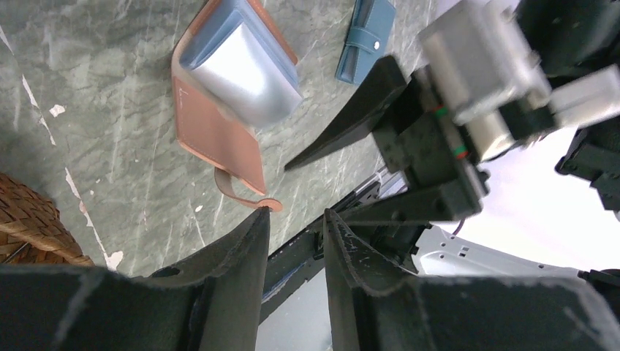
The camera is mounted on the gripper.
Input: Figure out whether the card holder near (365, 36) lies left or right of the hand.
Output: Right
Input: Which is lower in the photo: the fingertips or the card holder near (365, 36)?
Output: The fingertips
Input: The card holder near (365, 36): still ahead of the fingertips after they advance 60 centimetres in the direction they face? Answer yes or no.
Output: No
